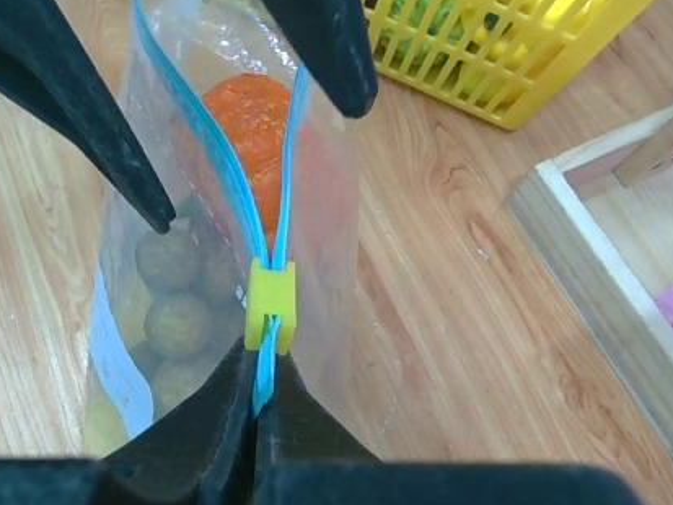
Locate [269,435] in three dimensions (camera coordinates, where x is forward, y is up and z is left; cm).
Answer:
(8.6, -2.5, 0.9)

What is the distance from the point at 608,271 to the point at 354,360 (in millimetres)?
171

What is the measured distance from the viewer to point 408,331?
42.8cm

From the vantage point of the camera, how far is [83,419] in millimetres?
366

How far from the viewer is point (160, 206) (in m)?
0.123

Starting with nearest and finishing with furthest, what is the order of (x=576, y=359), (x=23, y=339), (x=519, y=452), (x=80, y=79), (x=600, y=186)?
(x=80, y=79) < (x=23, y=339) < (x=519, y=452) < (x=576, y=359) < (x=600, y=186)

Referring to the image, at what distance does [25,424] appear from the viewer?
1.179ft

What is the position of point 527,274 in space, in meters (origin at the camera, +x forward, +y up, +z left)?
(0.462, -0.016, -0.135)

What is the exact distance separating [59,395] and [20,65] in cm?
28.9

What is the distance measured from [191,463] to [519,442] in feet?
1.225

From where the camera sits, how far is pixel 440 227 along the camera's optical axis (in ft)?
1.529

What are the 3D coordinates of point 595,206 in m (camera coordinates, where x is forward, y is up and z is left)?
(0.491, 0.034, -0.194)

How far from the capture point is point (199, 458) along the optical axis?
77 mm

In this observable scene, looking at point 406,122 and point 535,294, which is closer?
point 535,294

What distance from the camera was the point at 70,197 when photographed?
0.424 metres

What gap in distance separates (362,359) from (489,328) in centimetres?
9.3

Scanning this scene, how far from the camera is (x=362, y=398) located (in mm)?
403

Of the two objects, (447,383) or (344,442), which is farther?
(447,383)

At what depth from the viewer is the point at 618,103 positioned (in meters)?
0.545

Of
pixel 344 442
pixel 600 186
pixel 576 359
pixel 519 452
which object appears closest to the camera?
pixel 344 442

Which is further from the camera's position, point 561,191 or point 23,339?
point 561,191

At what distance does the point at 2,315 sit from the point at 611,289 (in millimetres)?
387

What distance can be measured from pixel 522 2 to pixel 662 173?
0.681 ft
